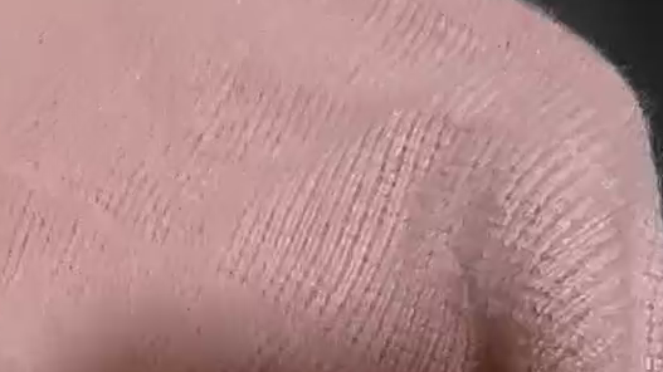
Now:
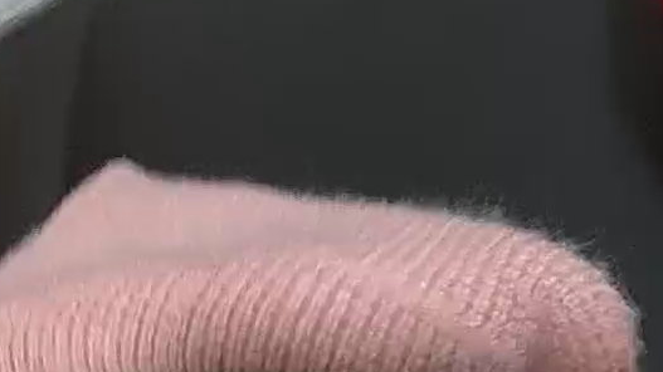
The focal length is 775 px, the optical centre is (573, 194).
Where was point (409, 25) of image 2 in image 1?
out of view
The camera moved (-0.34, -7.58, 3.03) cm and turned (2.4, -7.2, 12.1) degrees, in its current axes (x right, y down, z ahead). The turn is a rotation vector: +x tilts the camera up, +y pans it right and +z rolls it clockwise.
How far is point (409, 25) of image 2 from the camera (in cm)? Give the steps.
Match in image 1: out of view, so can't triangulate
Estimated depth ≈ 24.8 cm
